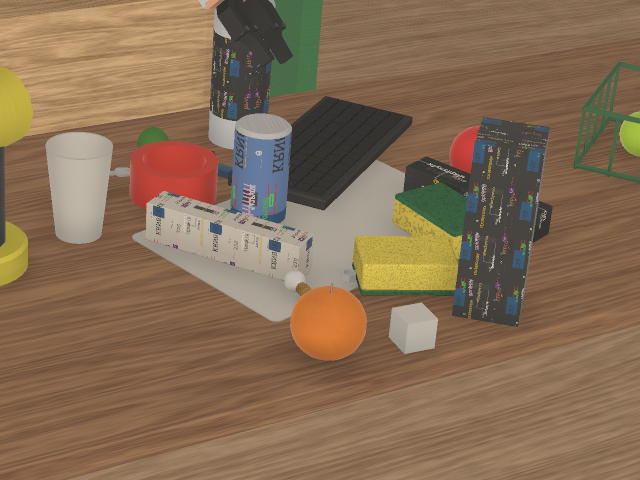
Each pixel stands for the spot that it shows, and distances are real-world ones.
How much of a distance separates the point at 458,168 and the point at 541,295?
270mm

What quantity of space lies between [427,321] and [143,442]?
0.335 m

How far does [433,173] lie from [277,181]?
217mm

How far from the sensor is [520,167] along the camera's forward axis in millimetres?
1698

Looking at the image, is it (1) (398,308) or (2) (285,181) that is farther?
(2) (285,181)

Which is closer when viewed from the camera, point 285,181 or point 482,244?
point 482,244

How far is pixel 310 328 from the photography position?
5.428ft

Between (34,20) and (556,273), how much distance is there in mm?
2047

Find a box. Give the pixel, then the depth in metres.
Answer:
(500, 220), 1.730 metres

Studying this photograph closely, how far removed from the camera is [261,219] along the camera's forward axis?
1.854 metres

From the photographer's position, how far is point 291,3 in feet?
10.090

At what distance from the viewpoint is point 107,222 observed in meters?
1.925

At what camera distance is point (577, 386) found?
10.747 feet

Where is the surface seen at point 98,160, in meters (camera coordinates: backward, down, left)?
(-1.823, -0.088, 0.245)

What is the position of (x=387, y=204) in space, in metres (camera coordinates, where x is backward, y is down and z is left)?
(-2.019, -0.043, -0.083)

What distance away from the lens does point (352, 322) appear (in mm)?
1658

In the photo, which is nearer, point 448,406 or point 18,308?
point 18,308

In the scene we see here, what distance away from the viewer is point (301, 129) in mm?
2157
